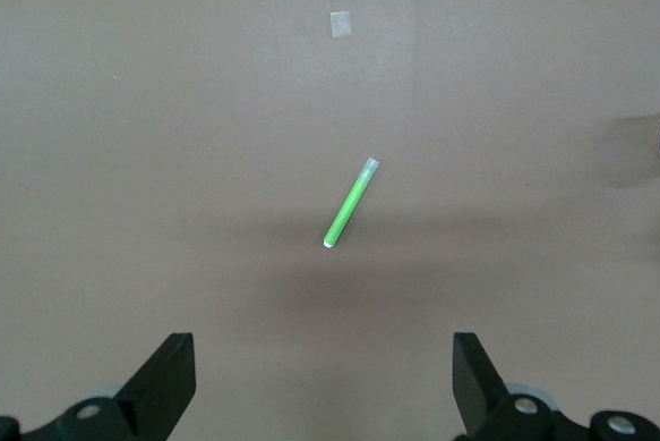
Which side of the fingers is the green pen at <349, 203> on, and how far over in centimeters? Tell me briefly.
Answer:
0.6 centimeters right.
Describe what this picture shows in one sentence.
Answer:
A green pen-like object lies on a plain greyish-brown surface, with a small pale square beyond it and two black gripper fingers at the bottom edge.
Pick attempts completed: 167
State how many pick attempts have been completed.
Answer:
167 pick attempts have been completed.
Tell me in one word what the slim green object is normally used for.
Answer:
Writing
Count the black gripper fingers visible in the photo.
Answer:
There are two black gripper fingers.
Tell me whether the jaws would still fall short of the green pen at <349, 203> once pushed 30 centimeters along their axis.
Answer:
Yes.
